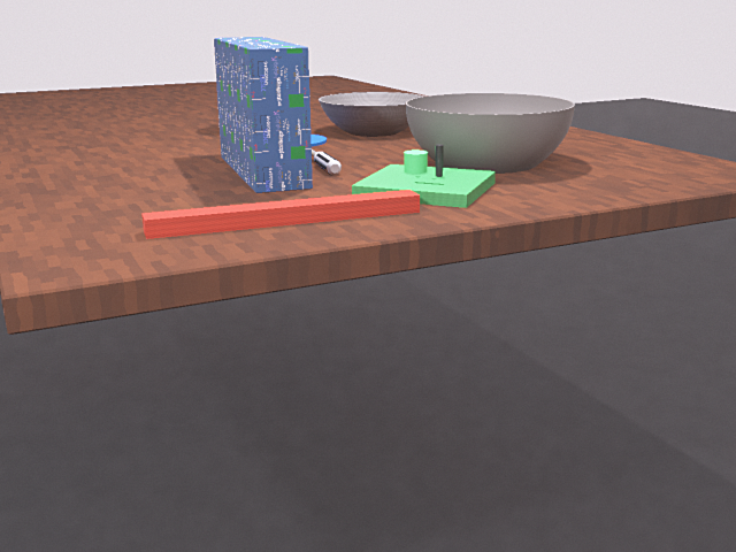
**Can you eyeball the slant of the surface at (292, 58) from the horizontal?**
~90 deg.

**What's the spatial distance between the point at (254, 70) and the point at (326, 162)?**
~6 inches.

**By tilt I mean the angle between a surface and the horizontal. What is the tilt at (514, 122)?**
~85 deg.

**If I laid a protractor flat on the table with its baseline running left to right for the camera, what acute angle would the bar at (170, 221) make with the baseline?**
~19 deg.

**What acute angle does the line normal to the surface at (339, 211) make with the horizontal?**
~0 deg.

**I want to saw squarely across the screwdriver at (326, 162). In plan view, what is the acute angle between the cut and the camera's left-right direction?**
~18 deg.

